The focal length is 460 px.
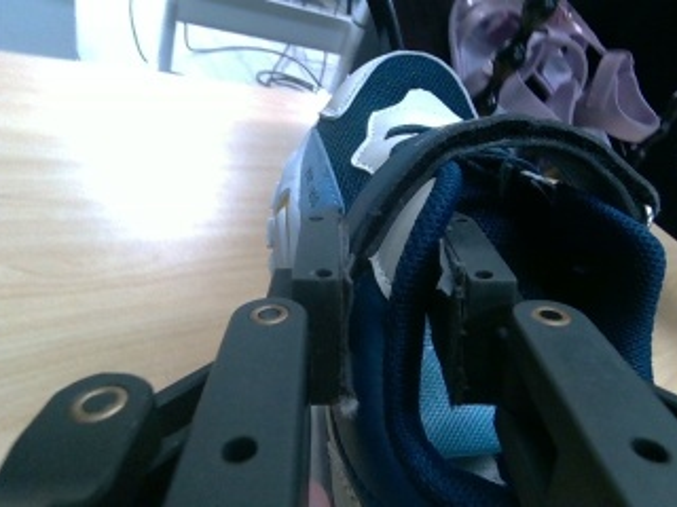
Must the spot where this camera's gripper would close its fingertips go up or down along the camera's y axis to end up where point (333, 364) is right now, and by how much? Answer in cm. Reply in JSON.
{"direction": "down", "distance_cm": 2.5}

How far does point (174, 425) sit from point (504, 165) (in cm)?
10.0

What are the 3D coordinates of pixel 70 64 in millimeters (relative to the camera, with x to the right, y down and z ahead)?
(-244, -173, 426)

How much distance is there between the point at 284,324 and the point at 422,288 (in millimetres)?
33

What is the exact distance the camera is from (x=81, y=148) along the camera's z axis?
34.5 centimetres

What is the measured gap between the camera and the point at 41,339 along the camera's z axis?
23.0 cm

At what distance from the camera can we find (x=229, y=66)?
211.2 centimetres

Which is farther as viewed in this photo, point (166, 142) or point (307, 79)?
point (307, 79)

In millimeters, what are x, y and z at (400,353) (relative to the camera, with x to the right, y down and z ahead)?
(13, 20, 92)

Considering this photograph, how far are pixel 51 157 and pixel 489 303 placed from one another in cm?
34.5

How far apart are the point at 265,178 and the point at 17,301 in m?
0.208

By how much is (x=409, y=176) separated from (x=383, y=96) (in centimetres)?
9.2

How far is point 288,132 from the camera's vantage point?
1.554 feet

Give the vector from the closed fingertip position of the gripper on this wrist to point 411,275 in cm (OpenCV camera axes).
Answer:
(0.6, 0.9, -1.4)

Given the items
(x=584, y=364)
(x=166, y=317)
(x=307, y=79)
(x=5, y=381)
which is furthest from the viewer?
(x=307, y=79)

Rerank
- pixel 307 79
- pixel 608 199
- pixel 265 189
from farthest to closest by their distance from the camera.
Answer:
pixel 307 79 > pixel 265 189 > pixel 608 199

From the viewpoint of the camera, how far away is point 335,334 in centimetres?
8.3

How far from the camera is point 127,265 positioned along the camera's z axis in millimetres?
280

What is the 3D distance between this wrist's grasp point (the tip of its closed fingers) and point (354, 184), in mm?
44

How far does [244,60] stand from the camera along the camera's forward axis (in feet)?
7.250

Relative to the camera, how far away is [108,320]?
250mm

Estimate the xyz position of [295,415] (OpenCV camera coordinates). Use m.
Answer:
(-0.005, 0.020, 0.056)

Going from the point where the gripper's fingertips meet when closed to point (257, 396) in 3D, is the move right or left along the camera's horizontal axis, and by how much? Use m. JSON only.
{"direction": "left", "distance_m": 0.019}

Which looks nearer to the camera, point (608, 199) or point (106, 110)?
point (608, 199)

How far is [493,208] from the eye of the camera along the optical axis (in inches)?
5.25

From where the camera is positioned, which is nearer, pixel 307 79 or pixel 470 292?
pixel 470 292
